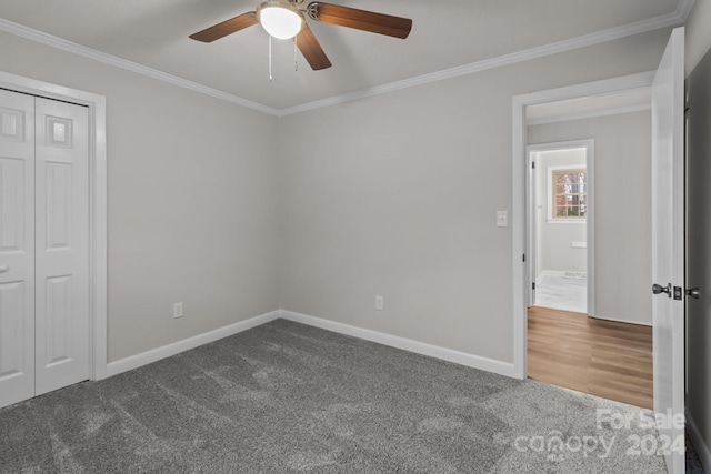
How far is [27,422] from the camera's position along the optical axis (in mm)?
2201

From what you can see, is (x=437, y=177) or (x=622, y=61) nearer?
(x=622, y=61)

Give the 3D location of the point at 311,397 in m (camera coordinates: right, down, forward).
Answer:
(-0.30, 1.09, 2.50)

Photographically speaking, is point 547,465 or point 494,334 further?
point 494,334

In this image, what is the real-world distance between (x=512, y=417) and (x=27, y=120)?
3.64m

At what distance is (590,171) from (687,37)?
243cm

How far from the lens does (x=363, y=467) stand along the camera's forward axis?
1.81m

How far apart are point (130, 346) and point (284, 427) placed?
165 centimetres

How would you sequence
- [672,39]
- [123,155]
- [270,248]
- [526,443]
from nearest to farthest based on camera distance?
[672,39] → [526,443] → [123,155] → [270,248]

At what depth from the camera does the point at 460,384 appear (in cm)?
269

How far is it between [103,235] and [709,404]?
12.5 ft

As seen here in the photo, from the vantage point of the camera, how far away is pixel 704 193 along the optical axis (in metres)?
1.79

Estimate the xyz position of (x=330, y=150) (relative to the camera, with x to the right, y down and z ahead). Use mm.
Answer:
(-261, -906, 3859)

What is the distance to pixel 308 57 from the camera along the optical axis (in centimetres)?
216

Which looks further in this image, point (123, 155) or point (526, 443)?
point (123, 155)

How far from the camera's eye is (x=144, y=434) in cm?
208

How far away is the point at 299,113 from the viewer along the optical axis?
4086mm

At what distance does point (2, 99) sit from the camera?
2334 mm

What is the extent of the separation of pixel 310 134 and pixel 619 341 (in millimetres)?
3766

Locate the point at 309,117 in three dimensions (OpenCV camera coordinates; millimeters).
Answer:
(-500, -1301, 4000)

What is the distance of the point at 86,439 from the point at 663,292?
10.2 ft

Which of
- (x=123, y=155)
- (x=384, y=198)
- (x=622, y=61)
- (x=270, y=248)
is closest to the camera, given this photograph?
(x=622, y=61)

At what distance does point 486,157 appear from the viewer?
292 cm
